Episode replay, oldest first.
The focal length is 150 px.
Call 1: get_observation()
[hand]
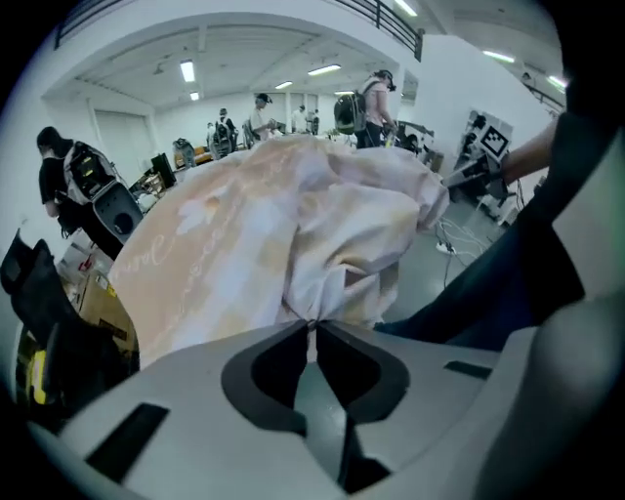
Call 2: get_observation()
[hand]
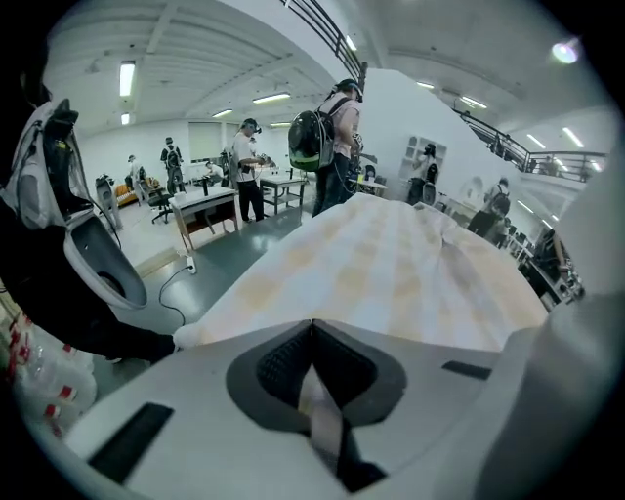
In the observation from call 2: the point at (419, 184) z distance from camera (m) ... 2.50
